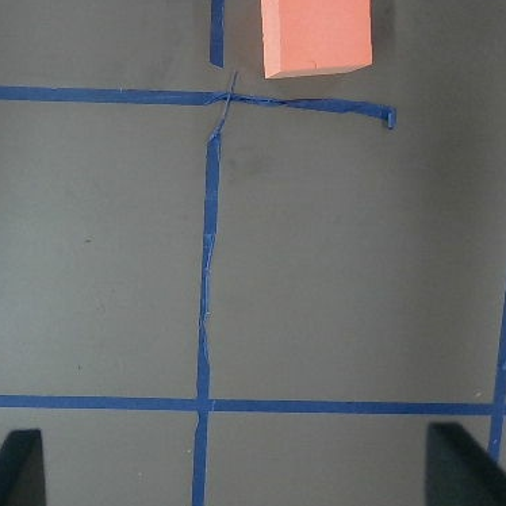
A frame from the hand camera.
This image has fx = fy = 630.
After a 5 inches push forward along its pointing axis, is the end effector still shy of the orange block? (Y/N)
Y
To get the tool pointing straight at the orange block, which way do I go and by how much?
To point right at the orange block, I need to shift 2.8 inches right and 6.4 inches up.
